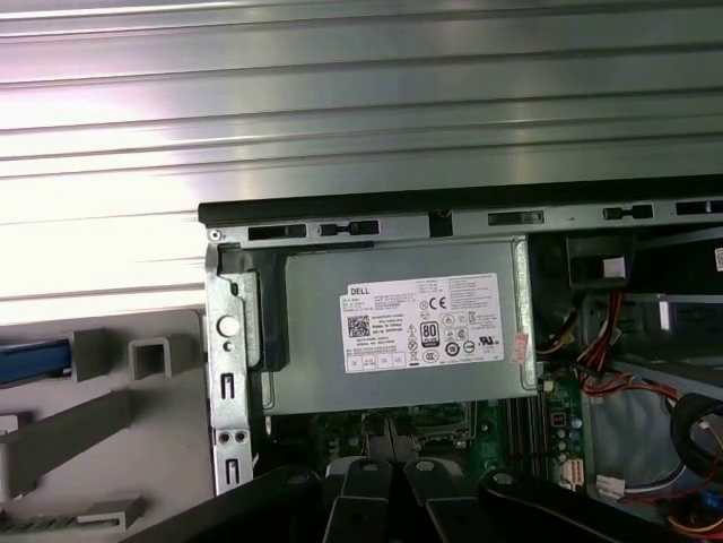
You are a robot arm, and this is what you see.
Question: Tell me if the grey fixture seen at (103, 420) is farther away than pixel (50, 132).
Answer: No.

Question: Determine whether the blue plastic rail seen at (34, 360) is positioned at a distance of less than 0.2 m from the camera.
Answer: No.

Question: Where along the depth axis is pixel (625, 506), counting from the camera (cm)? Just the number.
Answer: 36.2

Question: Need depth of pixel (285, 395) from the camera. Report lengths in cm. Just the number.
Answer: 21.3

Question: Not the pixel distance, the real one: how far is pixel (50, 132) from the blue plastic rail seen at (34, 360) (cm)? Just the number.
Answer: 20.1

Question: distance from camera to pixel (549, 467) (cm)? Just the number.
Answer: 34.9

